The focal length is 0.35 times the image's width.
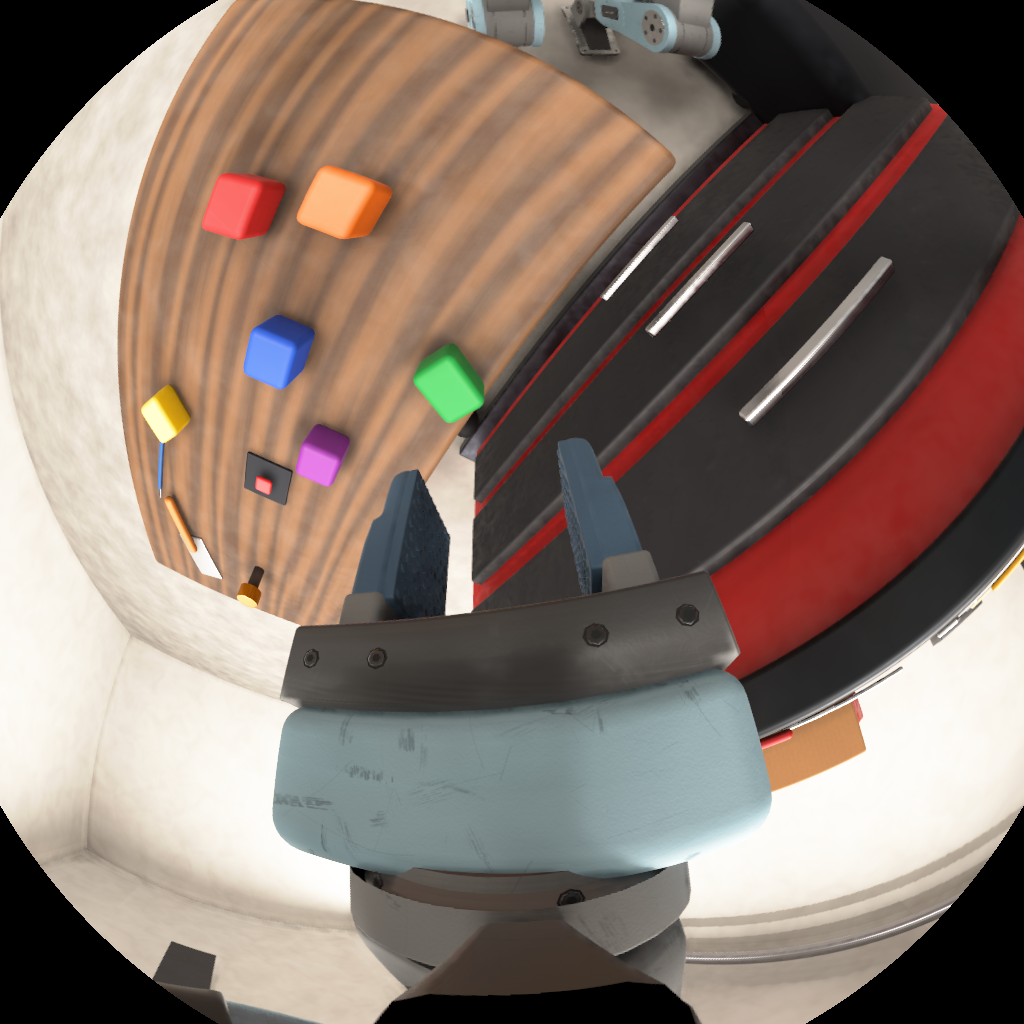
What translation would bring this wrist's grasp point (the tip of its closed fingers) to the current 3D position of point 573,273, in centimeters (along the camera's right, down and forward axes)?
(5.9, -20.3, 13.0)

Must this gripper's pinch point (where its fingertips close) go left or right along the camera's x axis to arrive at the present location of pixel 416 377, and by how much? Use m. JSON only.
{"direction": "left", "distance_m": 0.077}

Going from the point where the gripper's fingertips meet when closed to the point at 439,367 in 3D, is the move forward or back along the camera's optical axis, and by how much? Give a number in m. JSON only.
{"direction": "forward", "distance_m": 0.146}

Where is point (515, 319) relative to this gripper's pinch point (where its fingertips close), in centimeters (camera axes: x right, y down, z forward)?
(0.8, -16.8, 16.0)

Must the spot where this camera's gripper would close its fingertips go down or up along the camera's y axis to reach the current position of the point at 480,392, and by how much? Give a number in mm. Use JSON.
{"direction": "up", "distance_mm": 100}

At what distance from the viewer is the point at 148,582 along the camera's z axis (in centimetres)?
211.6

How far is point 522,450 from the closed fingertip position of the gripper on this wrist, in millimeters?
850

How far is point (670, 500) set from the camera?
0.44 meters

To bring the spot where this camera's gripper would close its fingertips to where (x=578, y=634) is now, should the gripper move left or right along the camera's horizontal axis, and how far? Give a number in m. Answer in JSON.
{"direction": "right", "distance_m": 0.017}

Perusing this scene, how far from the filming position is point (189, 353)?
257 millimetres

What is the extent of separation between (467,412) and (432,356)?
0.06 meters

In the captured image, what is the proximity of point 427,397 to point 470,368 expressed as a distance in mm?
49

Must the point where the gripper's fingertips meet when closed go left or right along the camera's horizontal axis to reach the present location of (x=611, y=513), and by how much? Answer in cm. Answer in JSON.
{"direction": "right", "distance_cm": 3.0}

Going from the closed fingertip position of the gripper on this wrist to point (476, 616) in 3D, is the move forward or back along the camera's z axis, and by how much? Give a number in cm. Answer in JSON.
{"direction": "back", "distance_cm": 6.3}

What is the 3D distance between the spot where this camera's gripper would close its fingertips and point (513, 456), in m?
0.86

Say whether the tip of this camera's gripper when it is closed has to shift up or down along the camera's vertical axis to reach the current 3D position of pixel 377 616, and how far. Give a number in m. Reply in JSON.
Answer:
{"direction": "down", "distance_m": 0.032}

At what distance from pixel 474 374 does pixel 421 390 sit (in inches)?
2.07

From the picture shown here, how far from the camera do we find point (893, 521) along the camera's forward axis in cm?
19.7

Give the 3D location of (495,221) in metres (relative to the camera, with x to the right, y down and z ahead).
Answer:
(-0.014, -0.239, 0.225)

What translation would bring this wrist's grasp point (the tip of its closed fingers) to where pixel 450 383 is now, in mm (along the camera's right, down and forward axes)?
(-47, -103, 156)
